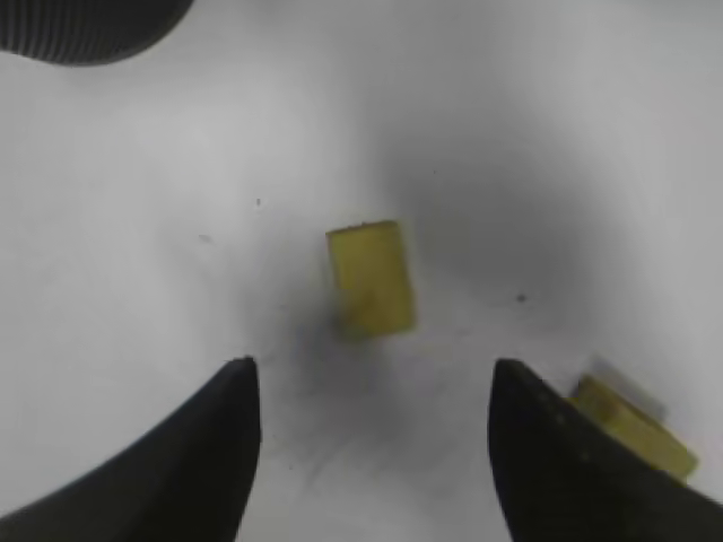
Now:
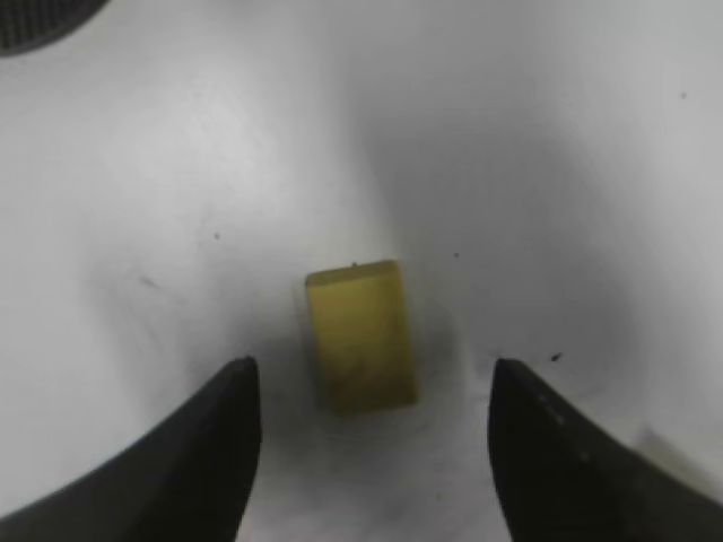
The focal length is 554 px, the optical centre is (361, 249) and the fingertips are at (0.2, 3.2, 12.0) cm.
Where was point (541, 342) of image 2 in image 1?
[511, 285]
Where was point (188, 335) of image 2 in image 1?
[236, 281]
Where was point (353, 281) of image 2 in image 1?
[363, 233]
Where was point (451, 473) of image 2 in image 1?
[445, 390]
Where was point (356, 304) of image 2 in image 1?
[366, 255]
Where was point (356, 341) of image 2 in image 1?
[366, 281]
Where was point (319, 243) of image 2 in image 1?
[336, 206]
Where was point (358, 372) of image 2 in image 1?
[367, 307]
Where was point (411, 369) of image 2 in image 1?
[410, 303]
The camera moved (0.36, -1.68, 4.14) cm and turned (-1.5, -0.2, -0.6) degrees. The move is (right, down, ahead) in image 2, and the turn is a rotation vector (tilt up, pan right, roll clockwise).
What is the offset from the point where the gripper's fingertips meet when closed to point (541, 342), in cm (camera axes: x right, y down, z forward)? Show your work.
In image 1: (511, 285)
Lens distortion: small
Corrected for the turn = (511, 285) rotated by (1.5, 0.2, 0.6) degrees = (513, 272)
Shift in y = 272 − 342 = -70 px
Pixels from centre = 272 − 249 = 23 px
Depth = (focal length × move down − pixels from centre × move ahead) / shift = (554 × (-1.68) − 23 × 4.14) / (-70) = (-930.72 − 95.22) / (-70) = -1025.94 / (-70) = 14.7 cm
Right of the camera = (x − centre x) × depth / focal length = (541 − 361) × 14.7 / 554 = 4.8 cm
Down from the camera = (y − centre y) × depth / focal length = (342 − 249) × 14.7 / 554 = 2.5 cm
From the fingertips = (right, down, depth) − fingertips = (4.8, 2.5, 14.7) − (0.2, 3.2, 12.0) = (4.6, -0.7, 2.7) cm
Between the fingers? no
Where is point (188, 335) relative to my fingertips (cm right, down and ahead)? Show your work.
In image 1: (236, 281)
Lens distortion: small
Corrected for the turn = (236, 281) rotated by (1.5, 0.2, 0.6) degrees = (238, 265)
Shift in y = 265 − 335 = -70 px
Pixels from centre = 265 − 249 = 16 px
Depth = (focal length × move down − pixels from centre × move ahead) / shift = (554 × (-1.68) − 16 × 4.14) / (-70) = (-930.72 − 66.24) / (-70) = -996.96 / (-70) = 14.2 cm
Right of the camera = (x − centre x) × depth / focal length = (188 − 361) × 14.2 / 554 = -4.4 cm
Down from the camera = (y − centre y) × depth / focal length = (335 − 249) × 14.2 / 554 = 2.2 cm
From the fingertips = (right, down, depth) − fingertips = (-4.4, 2.2, 14.2) − (0.2, 3.2, 12.0) = (-4.6, -1.0, 2.2) cm
Between the fingers? no
